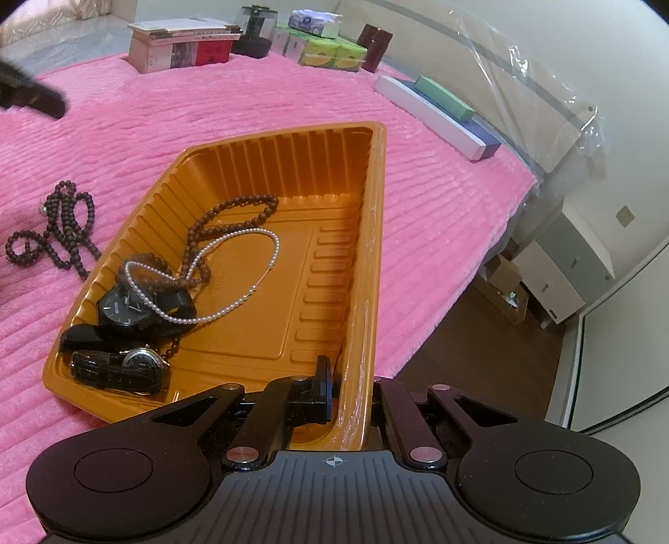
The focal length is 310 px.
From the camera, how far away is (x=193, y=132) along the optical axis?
0.362 m

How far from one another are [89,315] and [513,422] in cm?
24.1

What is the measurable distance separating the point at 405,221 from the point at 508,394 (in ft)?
3.093

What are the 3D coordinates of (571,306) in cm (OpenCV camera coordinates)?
(107.3, 7.3, 112.8)

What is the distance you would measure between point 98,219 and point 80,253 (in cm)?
4.6

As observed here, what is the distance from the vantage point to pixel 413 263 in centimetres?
36.0

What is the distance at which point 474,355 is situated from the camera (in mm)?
1047

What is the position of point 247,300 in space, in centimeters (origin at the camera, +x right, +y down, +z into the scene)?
(-6.3, 0.7, 22.0)

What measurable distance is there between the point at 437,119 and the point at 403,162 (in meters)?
0.308

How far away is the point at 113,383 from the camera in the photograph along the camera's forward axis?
0.515 ft

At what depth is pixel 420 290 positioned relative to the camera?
13.37 inches

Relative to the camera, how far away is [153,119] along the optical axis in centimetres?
35.2

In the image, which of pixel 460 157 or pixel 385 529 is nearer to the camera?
pixel 385 529

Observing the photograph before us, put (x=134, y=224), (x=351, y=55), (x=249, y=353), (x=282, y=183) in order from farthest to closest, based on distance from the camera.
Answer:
1. (x=351, y=55)
2. (x=282, y=183)
3. (x=134, y=224)
4. (x=249, y=353)

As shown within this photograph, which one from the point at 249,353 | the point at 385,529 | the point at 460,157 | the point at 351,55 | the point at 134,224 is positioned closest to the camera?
the point at 385,529

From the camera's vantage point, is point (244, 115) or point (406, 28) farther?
point (406, 28)

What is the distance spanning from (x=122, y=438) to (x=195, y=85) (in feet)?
1.984

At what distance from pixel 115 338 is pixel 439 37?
176.2 centimetres

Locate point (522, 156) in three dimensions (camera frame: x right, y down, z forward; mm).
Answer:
(872, -625, 1180)

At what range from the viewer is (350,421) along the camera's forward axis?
0.091 metres

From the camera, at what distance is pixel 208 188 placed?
0.290 meters

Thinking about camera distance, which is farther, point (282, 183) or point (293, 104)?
point (293, 104)

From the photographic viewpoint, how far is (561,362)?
116.9cm
